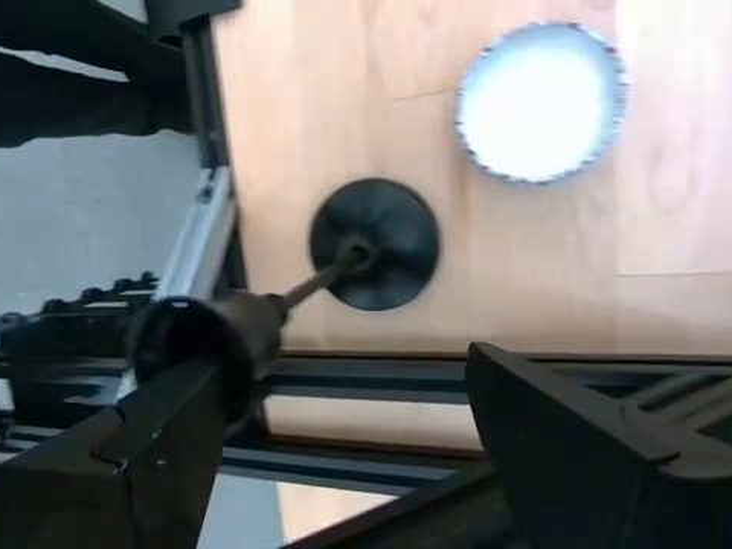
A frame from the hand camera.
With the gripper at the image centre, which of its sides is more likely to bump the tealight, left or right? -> right
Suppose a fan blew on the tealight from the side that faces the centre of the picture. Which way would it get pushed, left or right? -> right
